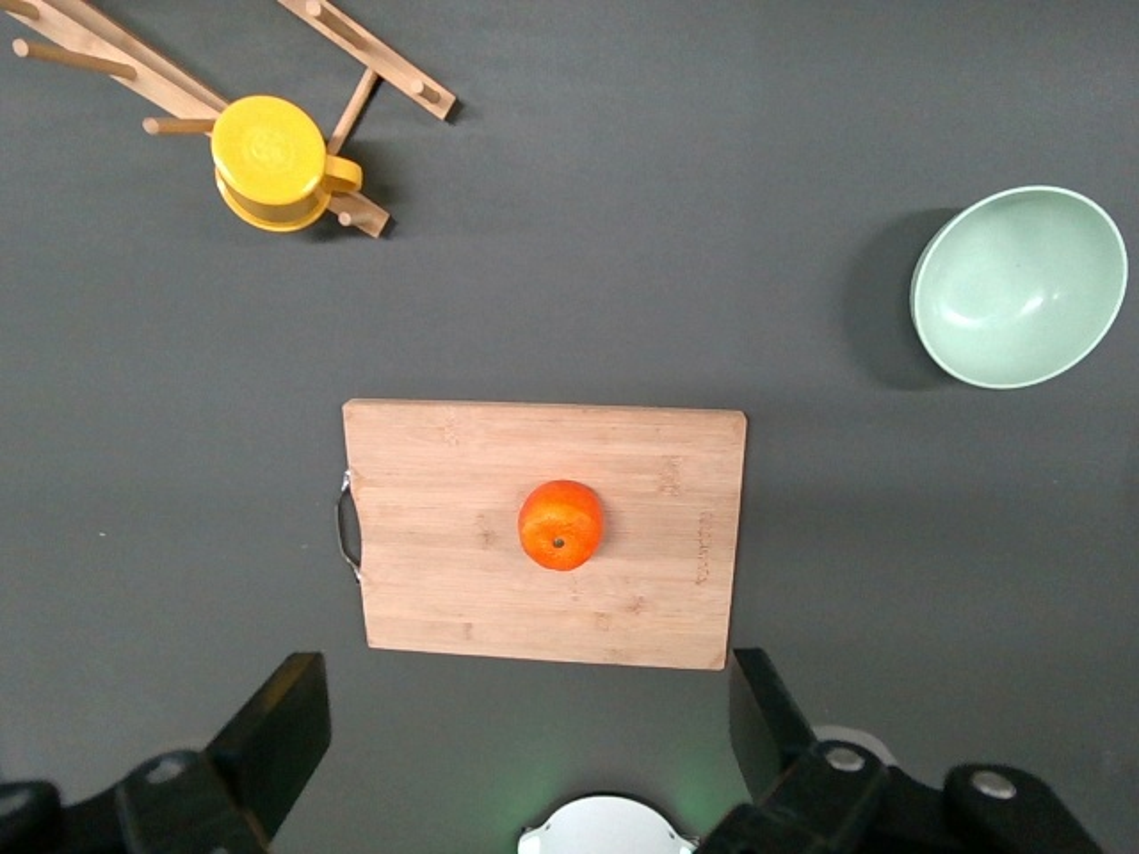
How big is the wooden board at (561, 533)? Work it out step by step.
Actual span ≈ 32.4 cm
Opposite edges: (360, 525), (736, 541)
Span in pixels = √((736 - 360)² + (541 - 525)²) = 376 px
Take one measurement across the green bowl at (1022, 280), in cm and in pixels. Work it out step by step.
Actual span ≈ 13.0 cm
Opposite edges: (970, 207), (1070, 366)
Span in pixels = √((1070 - 970)² + (366 - 207)²) = 188 px
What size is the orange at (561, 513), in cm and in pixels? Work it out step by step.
Actual span ≈ 7.0 cm
Opposite edges: (561, 481), (561, 570)
Span in pixels = 570 - 481 = 89 px
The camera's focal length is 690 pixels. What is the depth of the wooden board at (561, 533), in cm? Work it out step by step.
Distance = focal length × actual span / span in pixels = 690 × 32.4 / 376 = 59.5 cm
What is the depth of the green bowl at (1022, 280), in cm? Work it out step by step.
Distance = focal length × actual span / span in pixels = 690 × 13.0 / 188 = 47.7 cm
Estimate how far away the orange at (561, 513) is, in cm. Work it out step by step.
Distance = focal length × actual span / span in pixels = 690 × 7.0 / 89 = 54.3 cm
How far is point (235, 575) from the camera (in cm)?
64.4
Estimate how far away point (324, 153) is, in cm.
43.8
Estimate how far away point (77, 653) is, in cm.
68.9
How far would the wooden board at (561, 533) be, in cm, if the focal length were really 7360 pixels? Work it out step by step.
Distance = focal length × actual span / span in pixels = 7360 × 32.4 / 376 = 634.2 cm
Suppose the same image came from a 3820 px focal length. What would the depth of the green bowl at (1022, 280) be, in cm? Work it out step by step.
Distance = focal length × actual span / span in pixels = 3820 × 13.0 / 188 = 264.1 cm
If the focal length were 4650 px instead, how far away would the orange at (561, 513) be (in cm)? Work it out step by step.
Distance = focal length × actual span / span in pixels = 4650 × 7.0 / 89 = 365.7 cm
